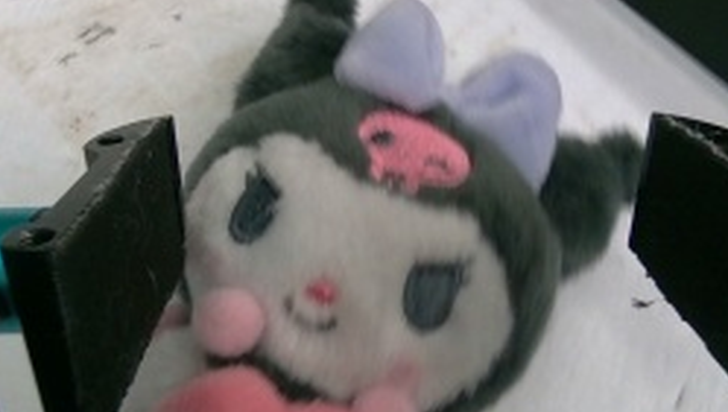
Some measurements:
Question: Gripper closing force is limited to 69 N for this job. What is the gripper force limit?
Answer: The gripper closing force is limited to 69 N.

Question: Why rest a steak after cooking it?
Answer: Resting a steak helps it keep more of its juices when it is cut.

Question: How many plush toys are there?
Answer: There is one plush toy.

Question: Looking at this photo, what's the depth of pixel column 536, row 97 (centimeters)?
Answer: 12.5 cm

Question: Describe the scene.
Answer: A plush character with a white face, a dark hood and a pale purple bow lies on a scuffed whitish surface. A pink skull decorates the front of its hood. Two black gripper jaws frame it on the left and right.

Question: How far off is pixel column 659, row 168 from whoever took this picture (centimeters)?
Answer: 10.2 cm

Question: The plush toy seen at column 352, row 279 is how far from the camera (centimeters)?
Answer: 11.4 cm

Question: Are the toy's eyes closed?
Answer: No, its eyes are open.

